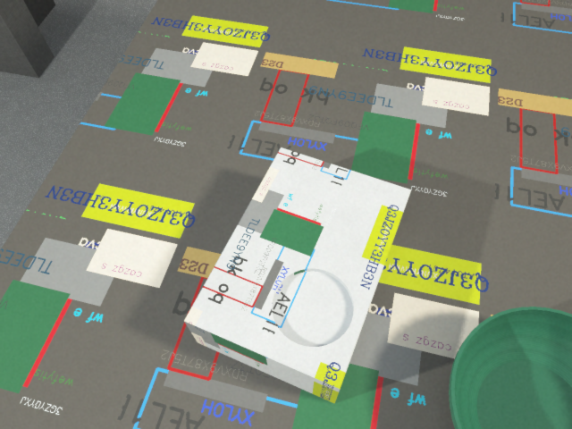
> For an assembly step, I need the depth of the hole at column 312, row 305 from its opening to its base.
4 millimeters
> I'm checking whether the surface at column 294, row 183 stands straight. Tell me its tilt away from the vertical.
90 degrees
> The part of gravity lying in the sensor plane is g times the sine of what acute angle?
31 degrees
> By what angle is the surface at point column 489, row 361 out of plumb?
54 degrees
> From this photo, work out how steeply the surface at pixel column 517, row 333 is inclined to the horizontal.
49 degrees
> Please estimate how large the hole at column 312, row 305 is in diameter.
41 millimeters
